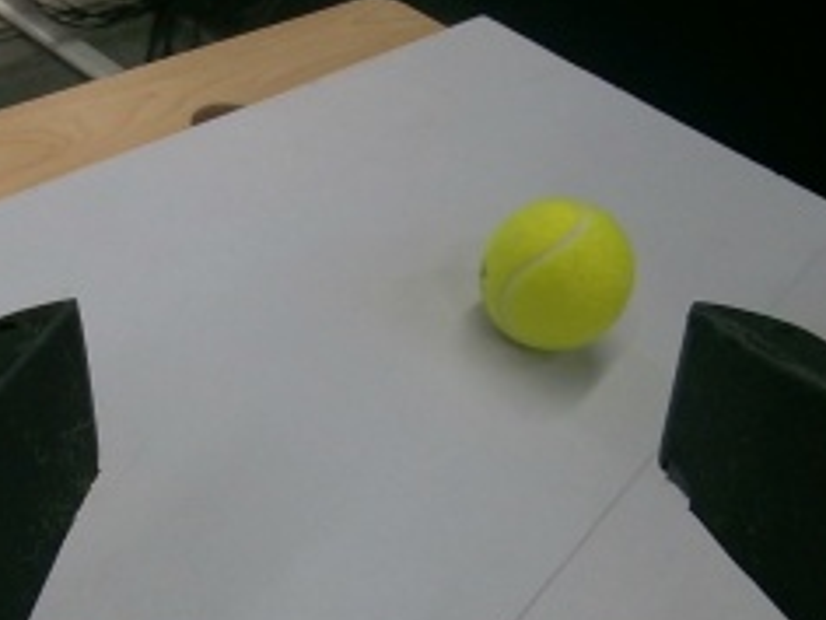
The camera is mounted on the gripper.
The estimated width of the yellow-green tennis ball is 6cm.
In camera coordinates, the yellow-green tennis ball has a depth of 31cm.
